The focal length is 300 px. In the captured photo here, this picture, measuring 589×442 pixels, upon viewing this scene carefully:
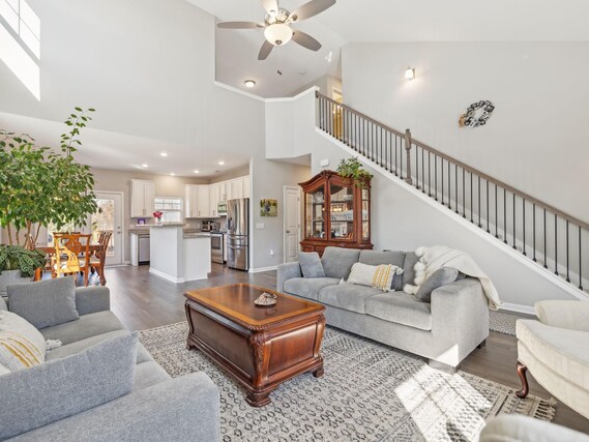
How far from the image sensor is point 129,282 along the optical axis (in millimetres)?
5610

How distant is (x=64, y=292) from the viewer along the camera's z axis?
2.17 m

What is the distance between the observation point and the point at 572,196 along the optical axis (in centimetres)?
415

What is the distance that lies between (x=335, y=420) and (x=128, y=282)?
5166 mm

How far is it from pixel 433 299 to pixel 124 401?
2.25 meters

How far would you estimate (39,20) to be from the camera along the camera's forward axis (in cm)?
418

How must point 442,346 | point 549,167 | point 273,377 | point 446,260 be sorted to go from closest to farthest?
point 273,377 → point 442,346 → point 446,260 → point 549,167

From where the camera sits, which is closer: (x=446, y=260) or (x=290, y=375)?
(x=290, y=375)

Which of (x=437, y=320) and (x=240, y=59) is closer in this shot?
(x=437, y=320)

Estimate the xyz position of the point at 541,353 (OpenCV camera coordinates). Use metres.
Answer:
(1.40, 0.75, 1.73)

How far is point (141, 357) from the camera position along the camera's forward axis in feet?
5.31

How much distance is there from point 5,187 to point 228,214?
5.38m

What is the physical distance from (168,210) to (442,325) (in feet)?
27.7

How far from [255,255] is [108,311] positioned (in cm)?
445

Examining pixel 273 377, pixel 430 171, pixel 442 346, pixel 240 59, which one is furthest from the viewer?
pixel 240 59

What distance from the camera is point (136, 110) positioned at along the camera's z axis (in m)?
5.01

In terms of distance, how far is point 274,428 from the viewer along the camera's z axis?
171 centimetres

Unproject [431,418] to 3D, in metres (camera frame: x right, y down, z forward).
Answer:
(0.81, 1.18, 1.80)

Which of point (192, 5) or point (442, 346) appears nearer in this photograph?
point (442, 346)

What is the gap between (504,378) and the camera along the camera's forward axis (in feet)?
7.50

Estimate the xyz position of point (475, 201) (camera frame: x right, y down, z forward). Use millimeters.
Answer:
(2917, -319, 4907)

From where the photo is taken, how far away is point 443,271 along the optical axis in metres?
2.55

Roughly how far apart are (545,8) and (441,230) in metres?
3.01
